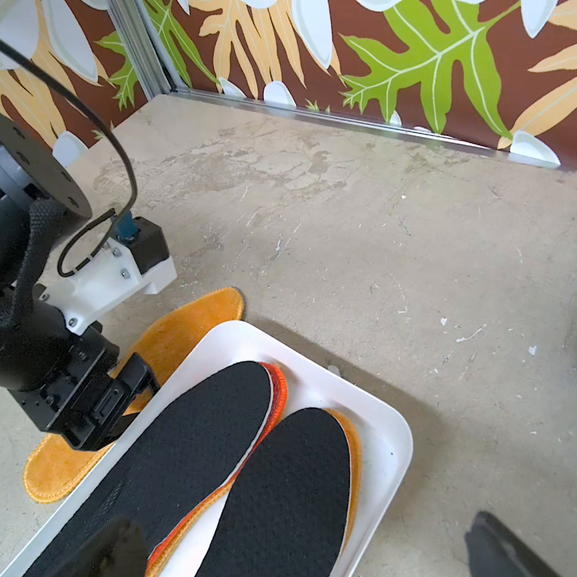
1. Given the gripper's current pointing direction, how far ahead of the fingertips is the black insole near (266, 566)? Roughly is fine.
That'd be 8 cm.
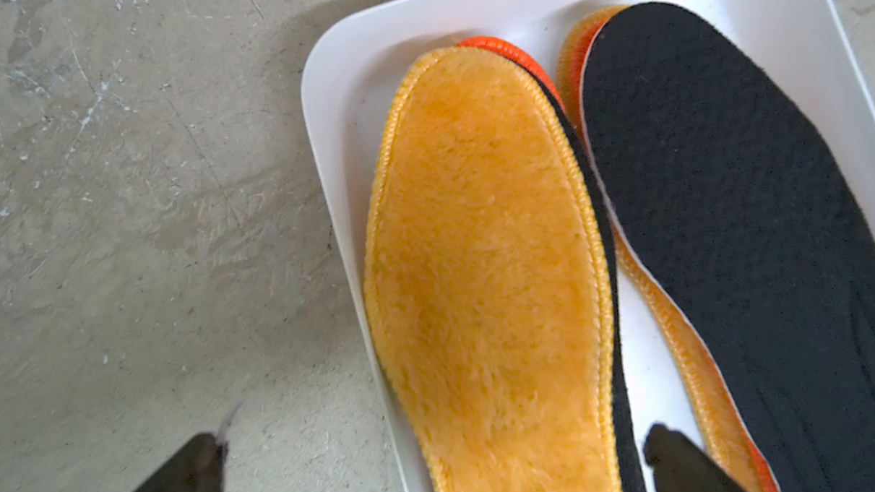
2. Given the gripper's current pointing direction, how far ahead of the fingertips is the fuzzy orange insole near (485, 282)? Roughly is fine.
That'd be 7 cm.
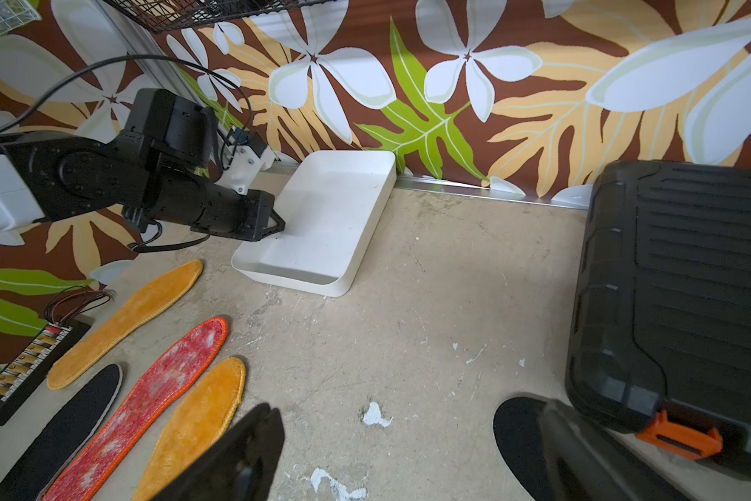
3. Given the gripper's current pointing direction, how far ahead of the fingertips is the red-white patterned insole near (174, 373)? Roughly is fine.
That'd be 20 cm.
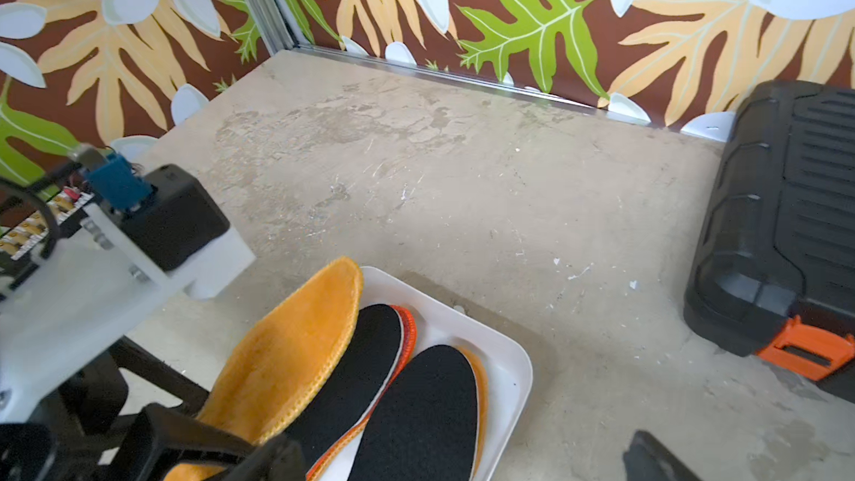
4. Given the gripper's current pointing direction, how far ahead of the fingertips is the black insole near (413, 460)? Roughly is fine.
That'd be 10 cm.
